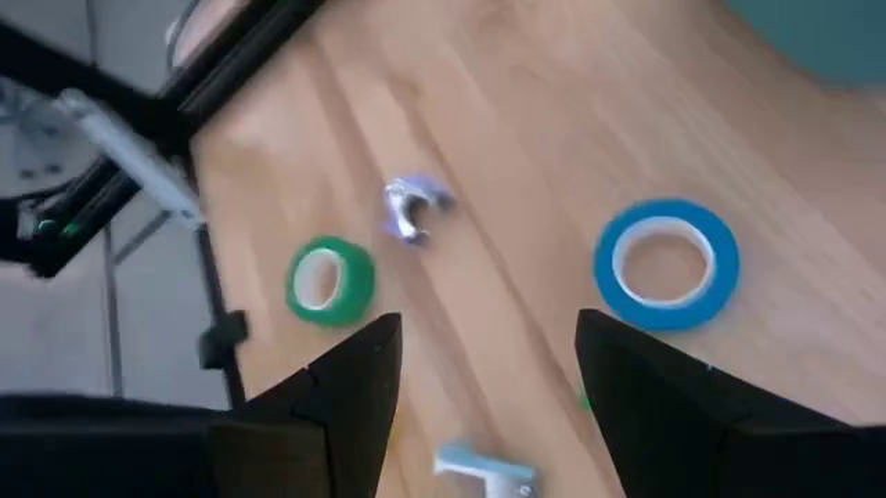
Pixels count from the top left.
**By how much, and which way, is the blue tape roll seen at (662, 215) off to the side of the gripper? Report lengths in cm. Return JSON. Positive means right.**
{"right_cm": 9.4}

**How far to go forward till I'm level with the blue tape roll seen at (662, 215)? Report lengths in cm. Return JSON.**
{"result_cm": 11.1}

